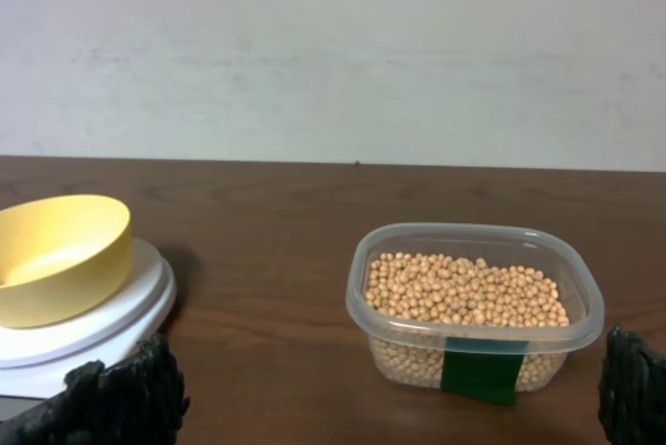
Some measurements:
Operator: Is the bowl at [50, 248] left or right of the gripper, and by how much in centimeters?
Robot: left: 26.7 centimeters
Operator: Does the scale at [21, 360] appear on the left or right relative to the tool tip?
Robot: left
Operator: How far must the jaws travel forward to reach the level of the bowl at [50, 248] in centimeters?
Robot: 22.6 centimeters
